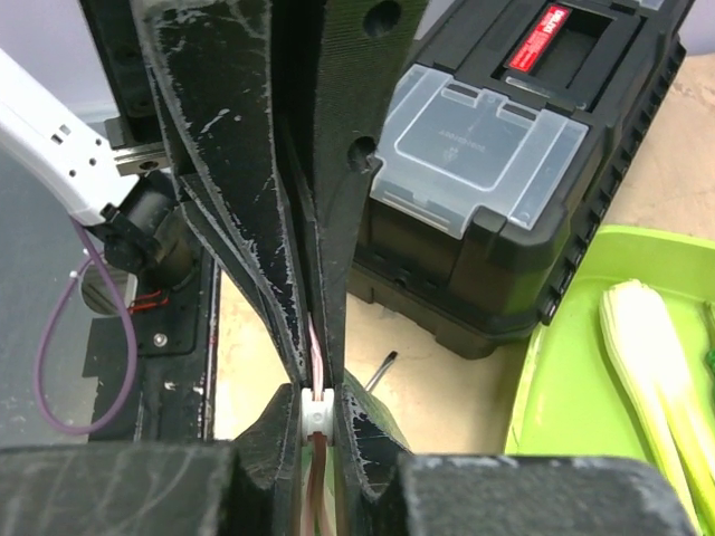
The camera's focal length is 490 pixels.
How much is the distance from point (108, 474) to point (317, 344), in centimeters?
About 11 cm, straight-line.

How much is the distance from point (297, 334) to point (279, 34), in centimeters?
About 8 cm, straight-line.

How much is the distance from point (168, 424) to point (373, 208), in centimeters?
About 29 cm, straight-line.

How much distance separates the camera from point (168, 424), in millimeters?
Its depth is about 454 mm.

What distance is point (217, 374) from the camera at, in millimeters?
483 mm or so.

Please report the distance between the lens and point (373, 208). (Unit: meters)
I'd say 0.36 m.

